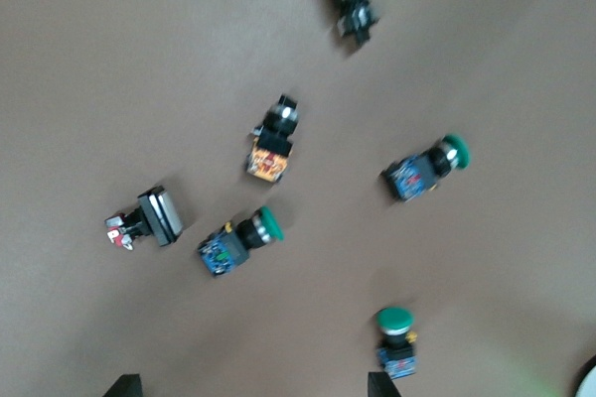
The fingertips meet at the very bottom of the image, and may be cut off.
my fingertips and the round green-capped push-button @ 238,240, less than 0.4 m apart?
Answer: Yes
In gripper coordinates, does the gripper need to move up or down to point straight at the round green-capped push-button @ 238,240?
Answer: Up
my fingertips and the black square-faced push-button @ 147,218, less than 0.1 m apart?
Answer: No
